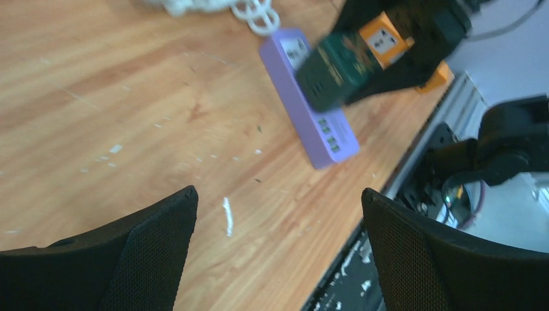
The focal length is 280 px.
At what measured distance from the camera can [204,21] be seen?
295 millimetres

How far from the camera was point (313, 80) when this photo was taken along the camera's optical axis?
0.896 ft

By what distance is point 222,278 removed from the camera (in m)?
0.231

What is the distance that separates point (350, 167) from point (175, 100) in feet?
0.695

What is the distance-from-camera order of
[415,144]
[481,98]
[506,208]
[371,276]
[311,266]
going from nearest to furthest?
[311,266], [371,276], [415,144], [506,208], [481,98]

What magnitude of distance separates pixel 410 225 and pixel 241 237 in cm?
18.0

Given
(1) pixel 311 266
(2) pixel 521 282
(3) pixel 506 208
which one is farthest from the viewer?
(3) pixel 506 208

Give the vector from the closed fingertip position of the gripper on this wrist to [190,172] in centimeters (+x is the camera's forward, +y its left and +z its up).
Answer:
(9.3, 7.7, 0.6)

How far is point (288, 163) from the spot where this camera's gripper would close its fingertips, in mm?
149

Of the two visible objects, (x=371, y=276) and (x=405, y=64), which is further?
(x=371, y=276)

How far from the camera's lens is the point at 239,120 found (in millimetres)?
283

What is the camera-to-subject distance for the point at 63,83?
213mm

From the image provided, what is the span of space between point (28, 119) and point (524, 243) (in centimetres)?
73.0

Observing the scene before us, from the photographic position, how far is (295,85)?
293 millimetres

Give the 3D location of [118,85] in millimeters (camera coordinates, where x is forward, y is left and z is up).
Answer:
(234, 135, 62)

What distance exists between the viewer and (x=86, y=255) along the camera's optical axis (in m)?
0.065

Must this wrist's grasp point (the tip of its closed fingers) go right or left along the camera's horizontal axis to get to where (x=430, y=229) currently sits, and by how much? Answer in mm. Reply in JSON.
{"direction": "right", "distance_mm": 50}

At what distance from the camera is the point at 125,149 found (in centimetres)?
22.2

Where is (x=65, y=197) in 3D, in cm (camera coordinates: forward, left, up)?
(19.4, 15.0, -2.7)

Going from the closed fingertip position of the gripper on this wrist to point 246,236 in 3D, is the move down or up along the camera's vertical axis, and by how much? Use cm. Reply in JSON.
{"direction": "down", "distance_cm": 5.2}

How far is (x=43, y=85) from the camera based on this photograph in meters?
0.206

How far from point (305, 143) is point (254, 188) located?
8.1 centimetres

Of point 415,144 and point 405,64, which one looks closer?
point 405,64

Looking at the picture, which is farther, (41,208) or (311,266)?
(311,266)

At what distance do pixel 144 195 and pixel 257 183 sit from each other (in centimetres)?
10.0

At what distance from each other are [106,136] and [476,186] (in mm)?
550

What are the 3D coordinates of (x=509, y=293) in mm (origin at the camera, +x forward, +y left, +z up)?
(55, -45, -27)
